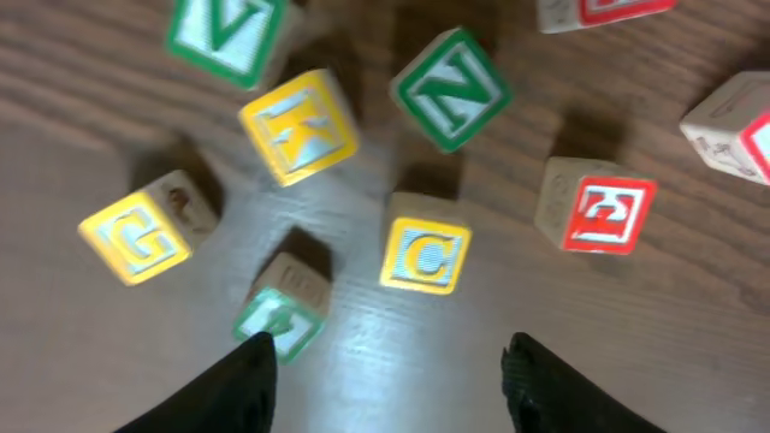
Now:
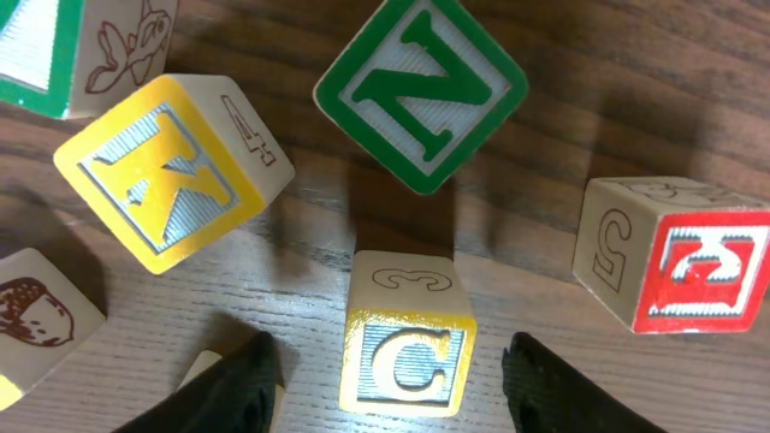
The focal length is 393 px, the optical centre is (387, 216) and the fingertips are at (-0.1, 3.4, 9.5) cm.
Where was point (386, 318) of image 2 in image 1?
[416, 226]
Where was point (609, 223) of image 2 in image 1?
[556, 184]
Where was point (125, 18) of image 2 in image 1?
[285, 33]
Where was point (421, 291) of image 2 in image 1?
[437, 214]
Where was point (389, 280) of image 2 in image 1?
[418, 206]
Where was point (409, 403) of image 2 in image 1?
[423, 283]
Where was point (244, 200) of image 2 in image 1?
[346, 145]
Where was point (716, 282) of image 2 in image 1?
[611, 221]
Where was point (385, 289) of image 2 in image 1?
[416, 210]
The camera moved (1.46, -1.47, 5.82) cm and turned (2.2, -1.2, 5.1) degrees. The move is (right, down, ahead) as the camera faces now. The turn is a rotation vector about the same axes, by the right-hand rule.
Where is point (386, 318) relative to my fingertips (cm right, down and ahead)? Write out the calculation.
In image 1: (416, 226)
Lens distortion: small
Without the rotation = (416, 226) rotated by (-2.2, 1.2, -5.1) degrees = (426, 238)
Disparity in y = 238 - 318 = -80 px
Pixels from centre = 238 - 216 = 22 px
Depth = (focal length * move down - pixels from centre * move ahead) / disparity = (393 * (-1.47) - 22 * 5.82) / (-80) = (-577.71 - 128.04) / (-80) = -705.75 / (-80) = 8.8 cm
Right of the camera = (x - centre x) * depth / focal length = (386 - 387) * 8.8 / 393 = 0.0 cm
Down from the camera = (y - centre y) * depth / focal length = (318 - 216) * 8.8 / 393 = 2.3 cm
Offset = (right, down, depth) - fingertips = (0.0, 2.3, 8.8) - (-0.1, 3.4, 9.5) = (0.1, -1.1, -0.7) cm
Would the fingertips close on that exact spot? maybe
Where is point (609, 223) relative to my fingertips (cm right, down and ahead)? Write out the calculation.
In image 1: (556, 184)
Lens distortion: small
Without the rotation = (556, 184) rotated by (-2.2, 1.2, -5.1) degrees = (562, 184)
Disparity in x = 562 - 609 = -47 px
Pixels from centre = 562 - 387 = 175 px
Depth = (focal length * move right - pixels from centre * move ahead) / disparity = (393 * 1.46 - 175 * 5.82) / (-47) = (573.78 - 1018.5) / (-47) = -444.72 / (-47) = 9.5 cm
Right of the camera = (x - centre x) * depth / focal length = (609 - 387) * 9.5 / 393 = 5.4 cm
Down from the camera = (y - centre y) * depth / focal length = (223 - 216) * 9.5 / 393 = 0.2 cm
Offset = (right, down, depth) - fingertips = (5.4, 0.2, 9.5) - (-0.1, 3.4, 9.5) = (5.5, -3.2, 0.0) cm
Would the fingertips close on that exact spot? no
